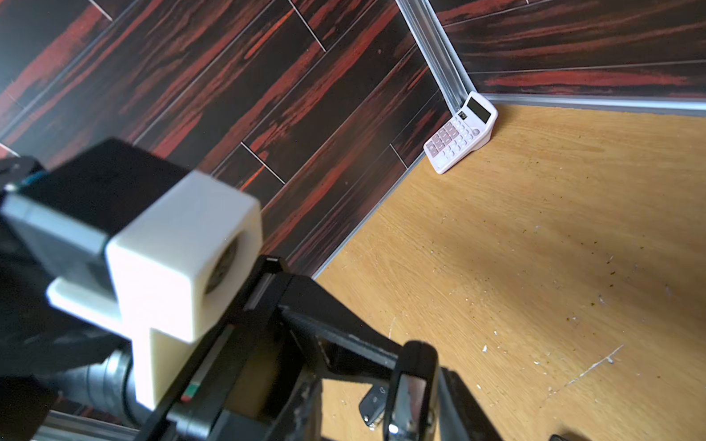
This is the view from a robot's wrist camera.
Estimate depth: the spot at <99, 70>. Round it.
19 in
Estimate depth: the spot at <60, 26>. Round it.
17 in
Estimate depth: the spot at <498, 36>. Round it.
20 in
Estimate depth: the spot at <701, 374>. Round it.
8 in
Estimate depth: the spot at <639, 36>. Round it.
13 in
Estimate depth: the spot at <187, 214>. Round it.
3 in
